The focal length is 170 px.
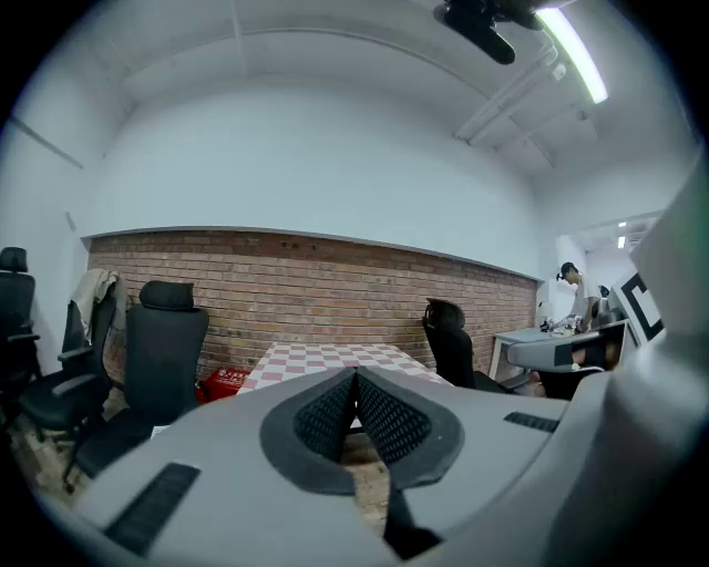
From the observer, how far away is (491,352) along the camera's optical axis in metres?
1.424

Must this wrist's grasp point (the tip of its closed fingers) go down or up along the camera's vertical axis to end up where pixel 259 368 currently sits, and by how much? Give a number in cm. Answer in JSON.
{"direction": "down", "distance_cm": 30.5}

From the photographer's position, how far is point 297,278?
101.6cm

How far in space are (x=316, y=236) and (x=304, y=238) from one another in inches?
4.81

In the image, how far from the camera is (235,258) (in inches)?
36.49

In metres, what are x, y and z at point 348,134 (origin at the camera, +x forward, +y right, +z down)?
(0.985, -0.039, -1.103)

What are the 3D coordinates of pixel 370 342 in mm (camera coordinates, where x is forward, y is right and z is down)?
(1109, 116, 402)

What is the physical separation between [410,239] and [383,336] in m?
0.686

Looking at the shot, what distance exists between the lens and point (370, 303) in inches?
44.06

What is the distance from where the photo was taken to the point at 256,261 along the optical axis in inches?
37.74

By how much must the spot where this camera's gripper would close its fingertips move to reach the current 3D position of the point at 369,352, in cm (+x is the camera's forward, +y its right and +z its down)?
(83.7, 8.6, 35.3)

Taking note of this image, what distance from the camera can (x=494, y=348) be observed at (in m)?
1.426

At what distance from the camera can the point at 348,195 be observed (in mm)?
972

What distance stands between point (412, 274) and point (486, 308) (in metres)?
0.970

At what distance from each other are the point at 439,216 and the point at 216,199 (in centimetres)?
151.5

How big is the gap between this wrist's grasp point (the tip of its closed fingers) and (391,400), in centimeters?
4.2

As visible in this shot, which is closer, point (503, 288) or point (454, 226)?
point (454, 226)

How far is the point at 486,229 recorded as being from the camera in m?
1.267

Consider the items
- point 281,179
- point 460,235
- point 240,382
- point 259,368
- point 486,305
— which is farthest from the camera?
point 486,305

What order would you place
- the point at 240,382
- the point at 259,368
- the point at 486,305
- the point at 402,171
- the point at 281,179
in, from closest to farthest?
the point at 259,368 < the point at 240,382 < the point at 281,179 < the point at 402,171 < the point at 486,305

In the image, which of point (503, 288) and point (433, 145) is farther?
point (503, 288)

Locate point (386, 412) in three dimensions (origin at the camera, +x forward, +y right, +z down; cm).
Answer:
(7.1, 1.6, 6.4)

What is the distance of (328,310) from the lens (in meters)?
1.054

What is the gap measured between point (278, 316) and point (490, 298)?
6.268ft

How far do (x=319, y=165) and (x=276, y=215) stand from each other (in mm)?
436

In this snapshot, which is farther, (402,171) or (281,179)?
(402,171)

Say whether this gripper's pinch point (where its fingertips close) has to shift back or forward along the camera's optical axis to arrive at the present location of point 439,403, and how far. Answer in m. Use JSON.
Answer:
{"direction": "back", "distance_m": 0.051}
